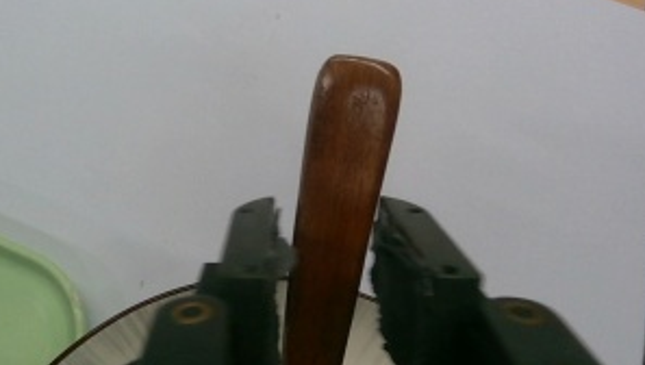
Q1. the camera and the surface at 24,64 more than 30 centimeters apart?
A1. no

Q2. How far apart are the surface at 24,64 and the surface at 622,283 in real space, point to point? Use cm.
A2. 28.1 centimeters

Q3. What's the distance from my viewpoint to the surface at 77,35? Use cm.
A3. 21.8 centimeters

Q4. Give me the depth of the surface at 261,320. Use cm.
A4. 7.3 centimeters

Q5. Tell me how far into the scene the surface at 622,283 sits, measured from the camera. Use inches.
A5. 8.3 inches

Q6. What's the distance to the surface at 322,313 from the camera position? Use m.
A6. 0.084 meters

